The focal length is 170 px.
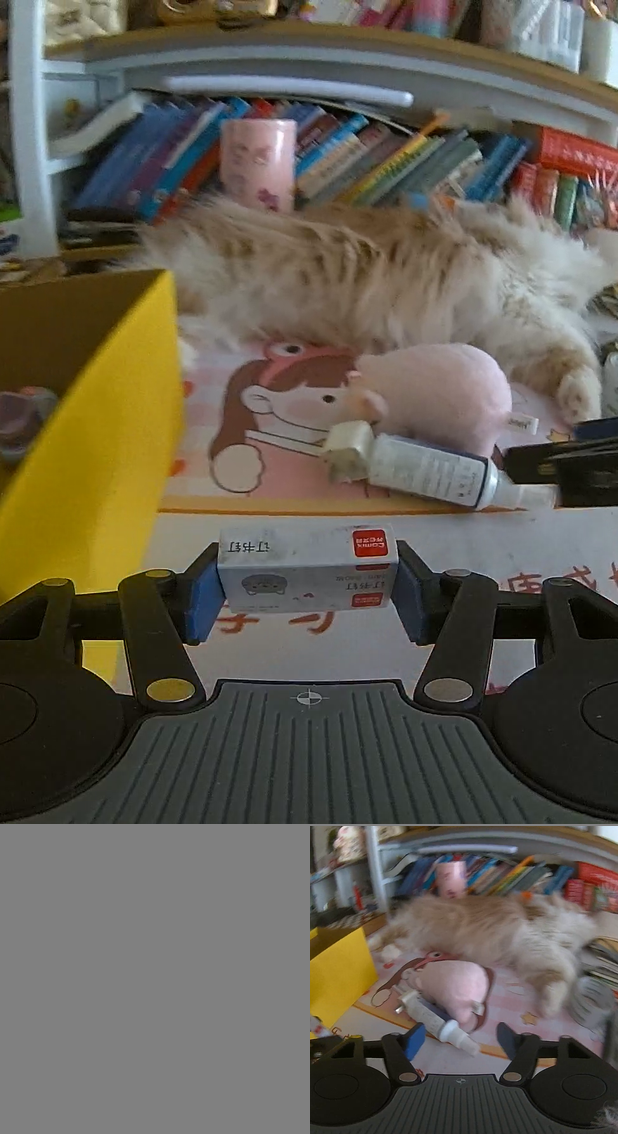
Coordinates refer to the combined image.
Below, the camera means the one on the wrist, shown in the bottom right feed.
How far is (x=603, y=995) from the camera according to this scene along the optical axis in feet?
0.726

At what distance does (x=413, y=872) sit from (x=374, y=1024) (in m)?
0.560

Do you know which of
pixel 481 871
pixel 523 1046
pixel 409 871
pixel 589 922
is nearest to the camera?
pixel 523 1046

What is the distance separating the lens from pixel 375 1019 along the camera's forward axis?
25.2 centimetres

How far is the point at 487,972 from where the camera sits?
337 mm

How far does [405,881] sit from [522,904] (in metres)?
0.475

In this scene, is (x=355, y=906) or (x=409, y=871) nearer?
(x=409, y=871)

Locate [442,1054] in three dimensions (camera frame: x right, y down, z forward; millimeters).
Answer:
(-27, 93, 209)

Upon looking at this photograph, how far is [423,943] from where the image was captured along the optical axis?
1.279ft

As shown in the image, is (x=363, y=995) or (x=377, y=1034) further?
(x=363, y=995)

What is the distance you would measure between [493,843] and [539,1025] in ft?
1.865

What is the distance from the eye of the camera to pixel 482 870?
46.2cm

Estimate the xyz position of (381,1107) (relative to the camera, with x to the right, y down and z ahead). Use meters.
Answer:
(-0.025, 0.038, 0.039)

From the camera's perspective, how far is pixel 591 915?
1.001 ft

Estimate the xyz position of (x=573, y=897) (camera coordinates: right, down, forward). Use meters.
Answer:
(0.312, -0.235, 0.395)

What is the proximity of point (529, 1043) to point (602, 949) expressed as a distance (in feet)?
0.960

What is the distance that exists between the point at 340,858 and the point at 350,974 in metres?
0.576

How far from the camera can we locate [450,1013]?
0.223 meters

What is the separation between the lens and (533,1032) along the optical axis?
227 millimetres

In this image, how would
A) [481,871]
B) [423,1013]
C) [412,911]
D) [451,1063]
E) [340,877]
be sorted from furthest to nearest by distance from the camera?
[340,877] → [481,871] → [412,911] → [423,1013] → [451,1063]

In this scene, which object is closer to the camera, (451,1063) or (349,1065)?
(349,1065)

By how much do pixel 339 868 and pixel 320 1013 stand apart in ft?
2.800

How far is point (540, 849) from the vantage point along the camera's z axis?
41.4cm
